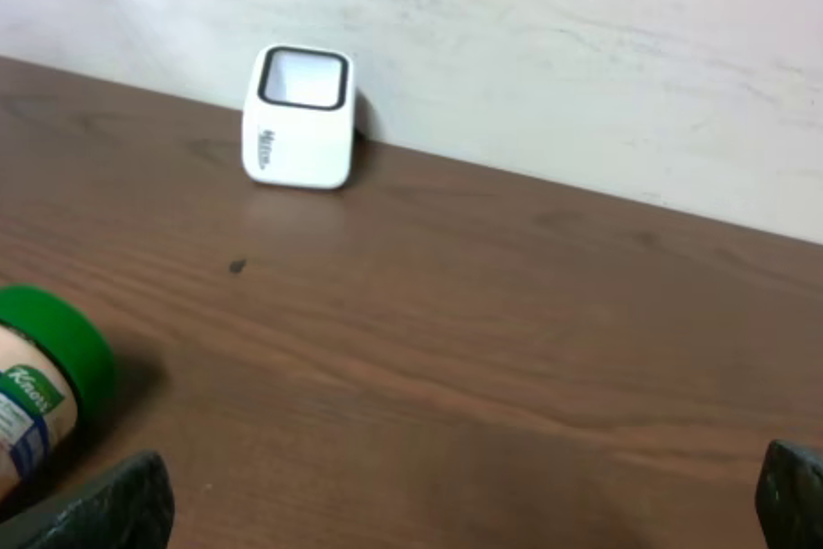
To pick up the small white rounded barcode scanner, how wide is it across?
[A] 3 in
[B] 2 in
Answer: A
